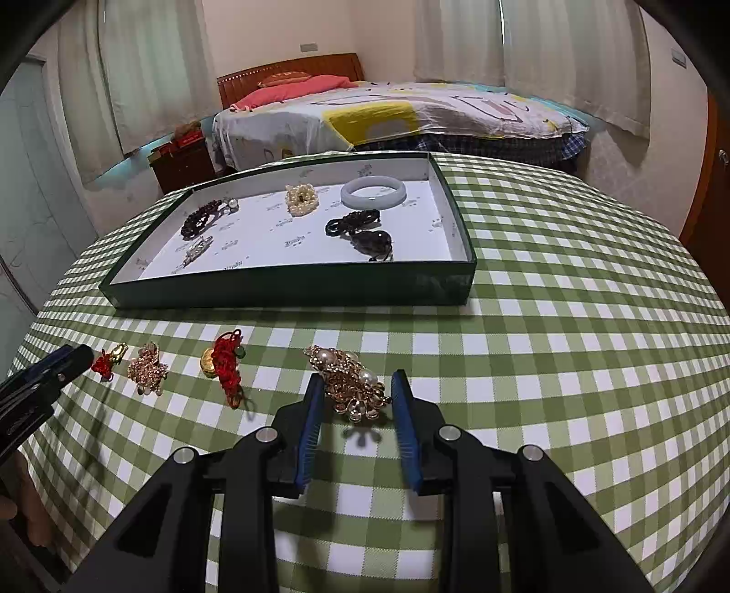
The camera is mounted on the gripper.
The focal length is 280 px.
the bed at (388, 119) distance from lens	48.2 centimetres.
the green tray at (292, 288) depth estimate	16.9 centimetres.
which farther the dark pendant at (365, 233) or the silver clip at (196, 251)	The silver clip.
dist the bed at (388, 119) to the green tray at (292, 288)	51.2 centimetres.
